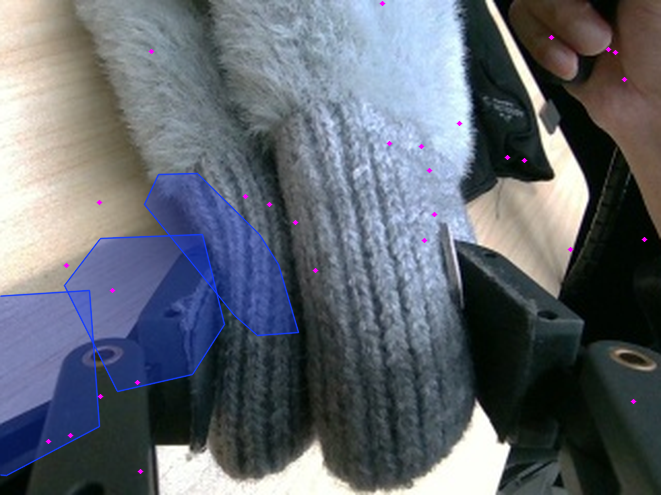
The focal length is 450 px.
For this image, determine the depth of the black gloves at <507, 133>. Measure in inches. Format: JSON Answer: {"result_in": 11.4}
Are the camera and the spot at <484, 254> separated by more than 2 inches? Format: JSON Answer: {"result": true}
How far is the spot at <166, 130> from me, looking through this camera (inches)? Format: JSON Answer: {"result_in": 3.4}
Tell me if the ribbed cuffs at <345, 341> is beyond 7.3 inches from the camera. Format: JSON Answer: {"result": false}
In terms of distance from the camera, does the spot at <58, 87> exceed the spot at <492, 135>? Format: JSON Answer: {"result": false}
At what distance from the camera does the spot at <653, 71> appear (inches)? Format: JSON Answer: {"result_in": 7.7}
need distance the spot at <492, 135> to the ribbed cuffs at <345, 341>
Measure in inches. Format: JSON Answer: {"result_in": 9.2}
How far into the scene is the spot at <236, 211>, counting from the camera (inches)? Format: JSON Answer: {"result_in": 3.3}
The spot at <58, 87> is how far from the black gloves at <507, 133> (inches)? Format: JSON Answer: {"result_in": 10.0}
